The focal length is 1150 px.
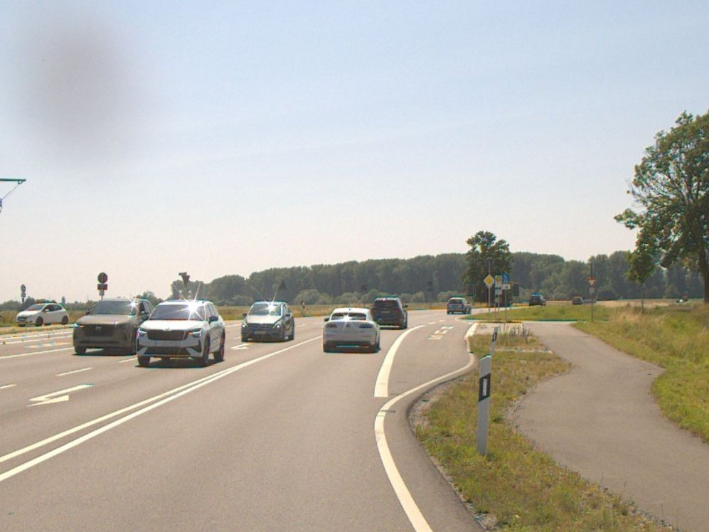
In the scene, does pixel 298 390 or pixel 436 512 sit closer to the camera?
pixel 436 512

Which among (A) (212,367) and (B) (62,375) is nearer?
(B) (62,375)

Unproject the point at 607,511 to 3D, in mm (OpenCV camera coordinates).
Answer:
(2093, 1934, 9589)

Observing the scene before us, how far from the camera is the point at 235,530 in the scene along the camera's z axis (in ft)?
26.5

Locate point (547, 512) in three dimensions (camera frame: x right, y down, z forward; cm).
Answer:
(148, 181, 886)

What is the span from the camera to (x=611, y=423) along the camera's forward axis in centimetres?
1838

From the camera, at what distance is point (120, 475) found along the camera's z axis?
1064 cm

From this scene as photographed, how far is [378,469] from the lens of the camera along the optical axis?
37.5 feet

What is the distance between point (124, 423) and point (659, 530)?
846cm

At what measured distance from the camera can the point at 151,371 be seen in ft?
89.4

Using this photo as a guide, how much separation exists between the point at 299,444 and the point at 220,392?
8.11 meters

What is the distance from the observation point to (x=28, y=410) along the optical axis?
17337 mm

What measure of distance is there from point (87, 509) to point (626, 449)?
8179 millimetres

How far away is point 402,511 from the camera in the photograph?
9071 mm

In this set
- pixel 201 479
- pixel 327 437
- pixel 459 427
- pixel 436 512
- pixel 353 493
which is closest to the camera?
pixel 436 512

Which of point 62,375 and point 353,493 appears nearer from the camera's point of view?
point 353,493

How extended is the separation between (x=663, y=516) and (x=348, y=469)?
3.04m

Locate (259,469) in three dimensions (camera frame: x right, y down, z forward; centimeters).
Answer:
(-93, 190, 1118)

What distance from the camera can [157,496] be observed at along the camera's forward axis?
9422mm

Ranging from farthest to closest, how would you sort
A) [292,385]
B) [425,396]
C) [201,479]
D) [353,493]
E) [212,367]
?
[212,367]
[292,385]
[425,396]
[201,479]
[353,493]

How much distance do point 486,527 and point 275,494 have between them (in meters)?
2.03

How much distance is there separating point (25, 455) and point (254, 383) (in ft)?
39.0

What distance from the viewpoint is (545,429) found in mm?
17195
